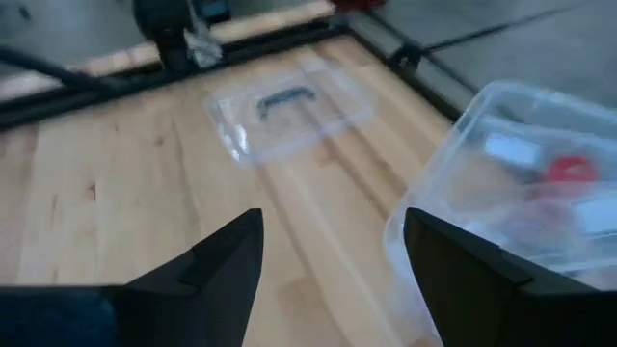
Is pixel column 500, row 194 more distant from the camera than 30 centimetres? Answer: Yes
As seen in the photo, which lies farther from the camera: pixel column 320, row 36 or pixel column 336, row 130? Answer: Pixel column 320, row 36
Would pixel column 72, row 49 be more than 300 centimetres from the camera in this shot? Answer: No
